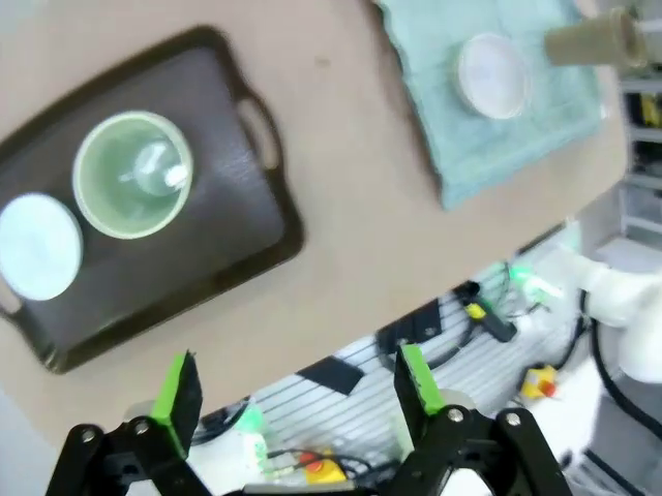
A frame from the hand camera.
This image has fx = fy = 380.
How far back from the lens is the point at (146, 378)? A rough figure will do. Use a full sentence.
The point at (146, 378) appears at a camera distance of 45 cm.
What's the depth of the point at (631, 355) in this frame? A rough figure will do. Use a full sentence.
Measured from the camera, the point at (631, 355) is 45 cm away.
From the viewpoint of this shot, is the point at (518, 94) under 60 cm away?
Yes.
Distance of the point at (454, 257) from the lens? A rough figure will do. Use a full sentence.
The camera sees the point at (454, 257) at a depth of 52 cm.
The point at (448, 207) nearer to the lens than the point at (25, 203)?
No.
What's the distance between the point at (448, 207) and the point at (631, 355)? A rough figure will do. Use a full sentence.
The point at (448, 207) and the point at (631, 355) sit about 41 cm from each other.
